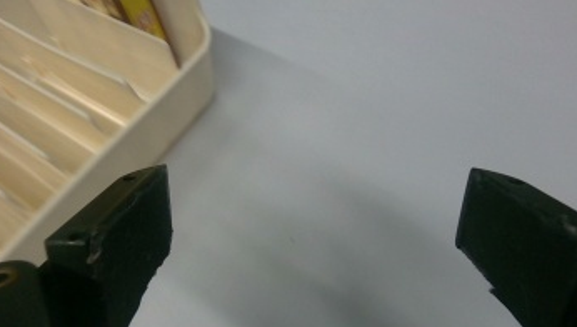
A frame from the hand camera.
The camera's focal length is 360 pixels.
Input: Straight-line distance, the spot at (x=334, y=19) to the spot at (x=499, y=159)? I need it in centimetres. Round it. Write numbers in words.
Output: sixteen centimetres
Input: What's the distance to the spot at (x=334, y=19) from the camera position? I need it in centimetres. Round it. Write numbers in words.
Output: twenty-nine centimetres
Input: Which is at a greater distance from the camera, the spot at (x=486, y=221) or the spot at (x=214, y=115)?
Output: the spot at (x=214, y=115)
Input: Who's closer to the camera, the spot at (x=227, y=269) or the spot at (x=331, y=34)?
Output: the spot at (x=227, y=269)
Input: How far does the camera sit from the spot at (x=504, y=117)? I need it in centimetres. Round it. Write numbers in words.
Output: twenty-four centimetres
Input: Range to the spot at (x=499, y=159)? I need it in centimetres. Round it. Write numbers in words.
Output: twenty-two centimetres
Input: How far is the spot at (x=331, y=34) away from the spot at (x=504, y=117)? I need it in centimetres. Round it. Write numbers in words.
Output: thirteen centimetres
Input: Tell me how far it is between the spot at (x=486, y=221) and the spot at (x=227, y=269). I need it in centimetres. Round it. Write numbers in words.
Output: fourteen centimetres
